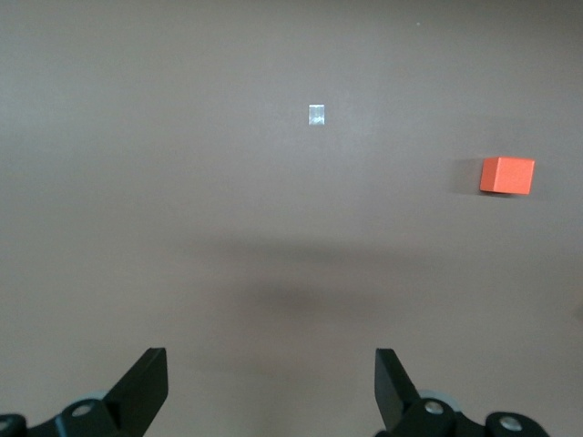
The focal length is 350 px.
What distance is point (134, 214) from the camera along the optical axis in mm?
595

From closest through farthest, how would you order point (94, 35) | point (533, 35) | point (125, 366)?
point (533, 35) < point (94, 35) < point (125, 366)

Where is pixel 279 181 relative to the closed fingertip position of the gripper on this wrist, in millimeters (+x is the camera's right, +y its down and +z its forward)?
(-14, -128, 402)

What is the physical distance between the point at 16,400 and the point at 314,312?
0.596 metres

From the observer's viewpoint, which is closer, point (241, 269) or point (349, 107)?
point (349, 107)

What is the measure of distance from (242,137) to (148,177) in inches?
6.85

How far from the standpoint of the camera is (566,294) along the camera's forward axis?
1.803 ft

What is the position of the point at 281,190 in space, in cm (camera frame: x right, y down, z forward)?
(-2.0, -5.1, 56.8)

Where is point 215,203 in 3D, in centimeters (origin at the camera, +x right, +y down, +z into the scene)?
(-13.0, -3.1, 58.0)

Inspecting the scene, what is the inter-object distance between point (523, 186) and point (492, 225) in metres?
0.081

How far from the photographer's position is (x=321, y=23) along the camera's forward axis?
1.726 feet

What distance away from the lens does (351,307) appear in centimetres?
58.5

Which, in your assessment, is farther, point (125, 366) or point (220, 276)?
point (125, 366)

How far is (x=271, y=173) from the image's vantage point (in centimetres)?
56.5

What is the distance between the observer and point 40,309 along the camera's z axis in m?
0.636

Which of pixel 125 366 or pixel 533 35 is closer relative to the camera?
pixel 533 35

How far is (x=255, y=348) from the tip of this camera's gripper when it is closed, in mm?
476

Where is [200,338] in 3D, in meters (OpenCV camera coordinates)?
(-0.164, 0.203, 0.616)

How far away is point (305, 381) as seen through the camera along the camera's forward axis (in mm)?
611

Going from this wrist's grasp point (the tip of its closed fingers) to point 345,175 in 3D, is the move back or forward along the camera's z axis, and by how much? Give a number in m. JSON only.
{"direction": "forward", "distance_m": 0.391}

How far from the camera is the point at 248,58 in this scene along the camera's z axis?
543 mm

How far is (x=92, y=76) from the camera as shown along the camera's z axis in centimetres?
56.8

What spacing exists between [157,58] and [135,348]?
1.629ft

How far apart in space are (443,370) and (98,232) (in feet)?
2.068

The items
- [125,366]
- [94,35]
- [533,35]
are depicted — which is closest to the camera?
[533,35]

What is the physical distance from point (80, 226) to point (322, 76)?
477 millimetres

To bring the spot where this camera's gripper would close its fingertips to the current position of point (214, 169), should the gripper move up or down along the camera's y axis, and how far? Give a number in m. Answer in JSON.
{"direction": "up", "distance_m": 0.148}
